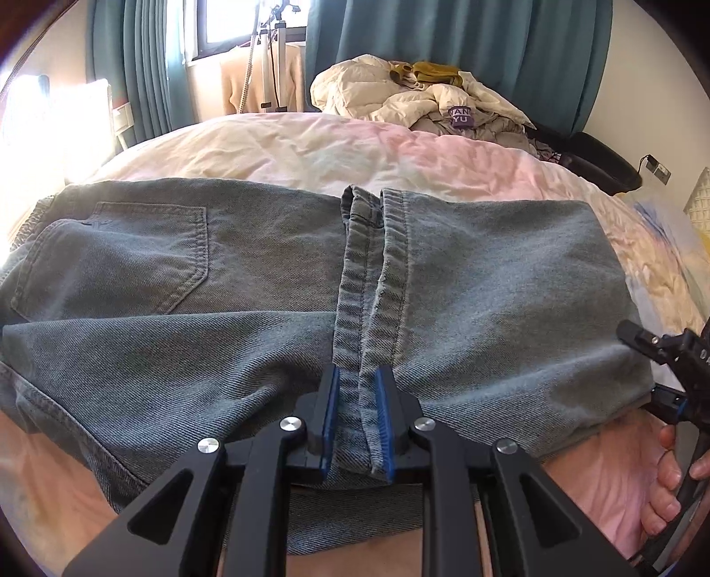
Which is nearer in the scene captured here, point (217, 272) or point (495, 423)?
point (495, 423)

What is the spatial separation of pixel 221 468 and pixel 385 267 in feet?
0.437

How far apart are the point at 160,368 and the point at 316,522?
3.90 inches

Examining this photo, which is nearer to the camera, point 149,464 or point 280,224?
point 149,464

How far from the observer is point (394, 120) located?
71.4 cm

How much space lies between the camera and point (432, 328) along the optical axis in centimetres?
14.6

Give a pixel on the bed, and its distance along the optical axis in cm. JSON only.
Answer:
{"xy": [311, 147], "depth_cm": 30.4}

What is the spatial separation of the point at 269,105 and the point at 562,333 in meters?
1.354

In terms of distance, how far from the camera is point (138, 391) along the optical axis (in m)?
0.087

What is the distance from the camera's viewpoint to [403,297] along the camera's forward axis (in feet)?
0.501

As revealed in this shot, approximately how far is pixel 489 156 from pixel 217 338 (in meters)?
0.469

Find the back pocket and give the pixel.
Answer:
(120, 253)

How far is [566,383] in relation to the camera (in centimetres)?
11.6

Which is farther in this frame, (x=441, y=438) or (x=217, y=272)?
(x=217, y=272)

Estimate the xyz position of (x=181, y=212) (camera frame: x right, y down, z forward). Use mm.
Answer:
(-136, -71, 174)

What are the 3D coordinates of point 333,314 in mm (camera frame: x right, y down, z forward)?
(-11, 7, 151)

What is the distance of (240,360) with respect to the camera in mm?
115

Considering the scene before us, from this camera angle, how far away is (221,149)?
269 mm

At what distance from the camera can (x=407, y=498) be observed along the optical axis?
0.327 ft
